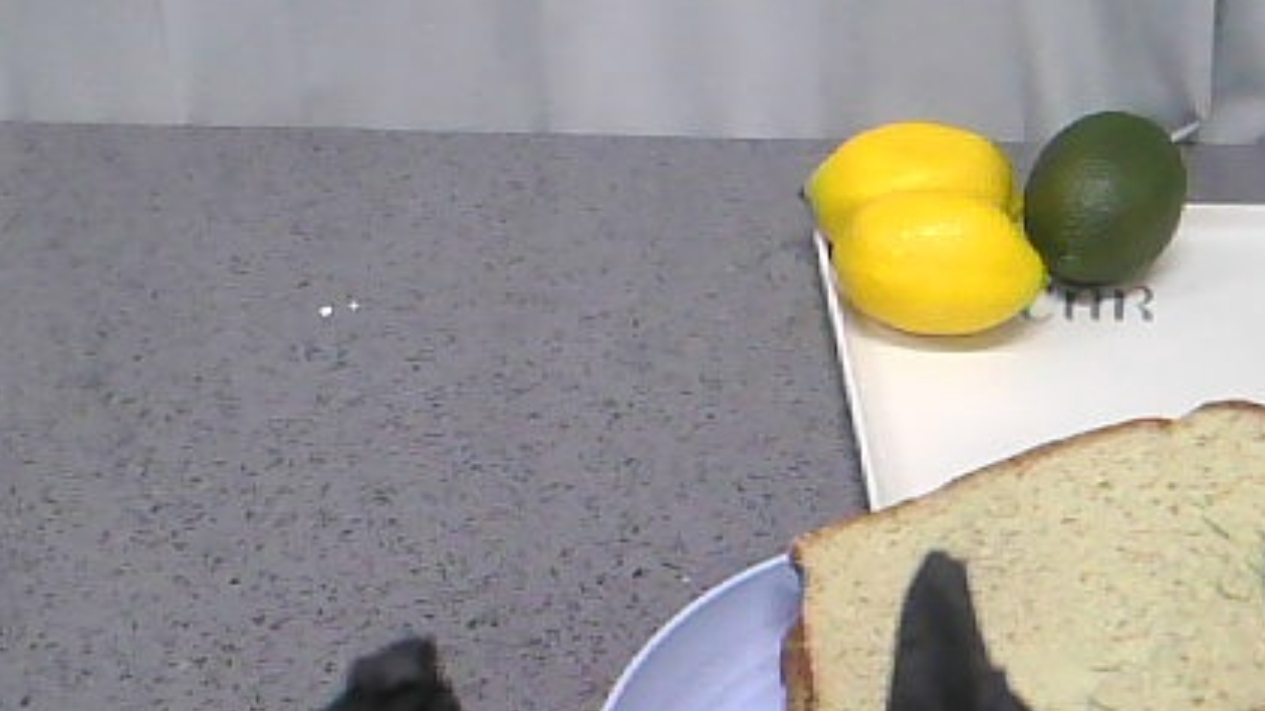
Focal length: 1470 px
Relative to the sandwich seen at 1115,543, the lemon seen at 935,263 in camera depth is farther.
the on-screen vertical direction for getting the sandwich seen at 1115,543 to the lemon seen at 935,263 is up
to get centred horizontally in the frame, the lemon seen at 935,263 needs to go left.
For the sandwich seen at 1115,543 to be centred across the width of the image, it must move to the left.
